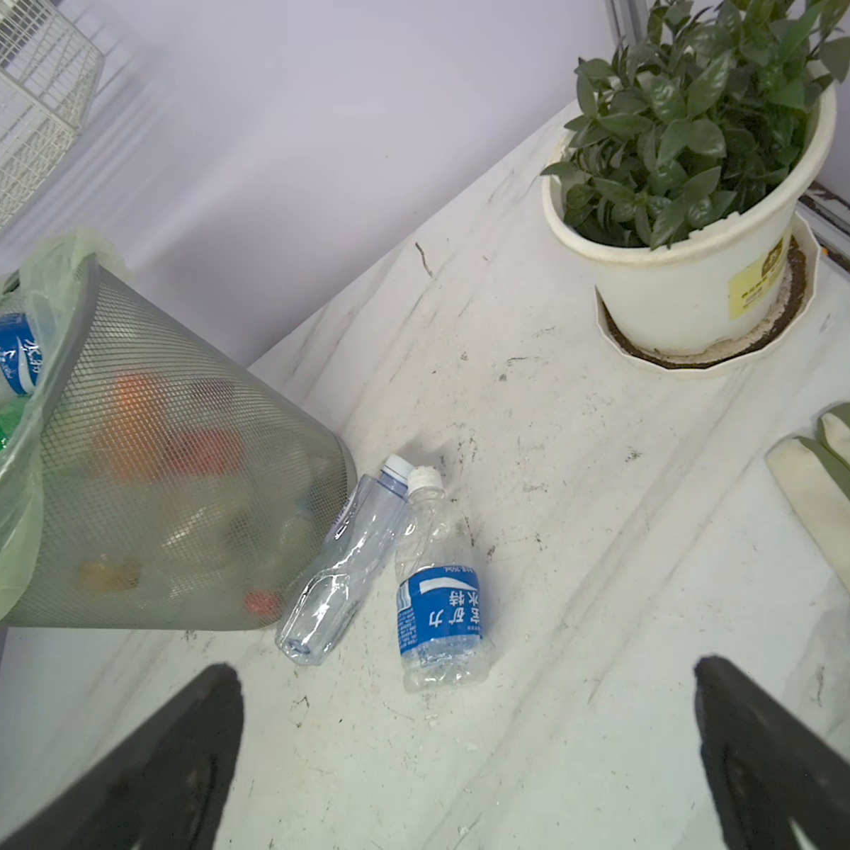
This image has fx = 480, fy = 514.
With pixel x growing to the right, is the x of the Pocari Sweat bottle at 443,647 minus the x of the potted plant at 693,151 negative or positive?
negative

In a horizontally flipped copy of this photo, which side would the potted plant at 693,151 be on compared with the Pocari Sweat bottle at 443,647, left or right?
left

